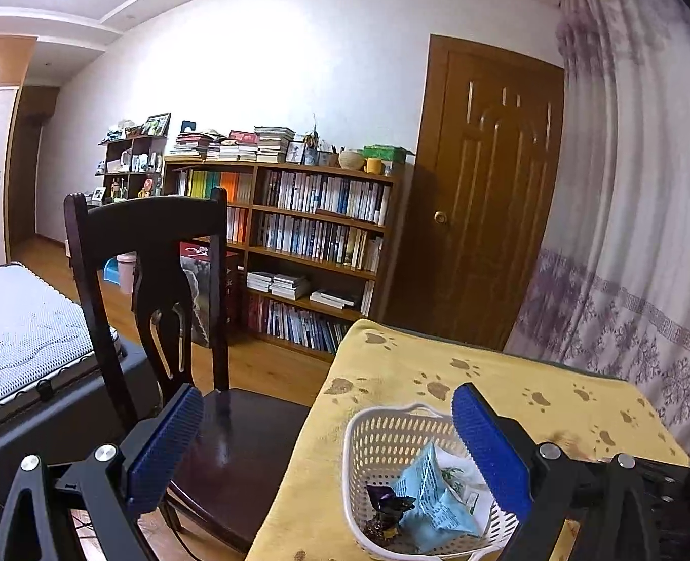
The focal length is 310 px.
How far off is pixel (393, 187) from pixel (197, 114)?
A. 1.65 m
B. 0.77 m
A
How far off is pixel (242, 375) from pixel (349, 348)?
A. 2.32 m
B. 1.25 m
B
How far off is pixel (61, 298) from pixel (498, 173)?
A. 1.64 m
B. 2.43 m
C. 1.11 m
B
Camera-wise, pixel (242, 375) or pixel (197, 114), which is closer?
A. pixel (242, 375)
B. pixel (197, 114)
A
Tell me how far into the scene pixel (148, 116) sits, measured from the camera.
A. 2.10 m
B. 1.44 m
A
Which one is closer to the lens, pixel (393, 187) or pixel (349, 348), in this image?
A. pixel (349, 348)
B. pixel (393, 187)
A
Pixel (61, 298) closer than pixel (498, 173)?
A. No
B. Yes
B
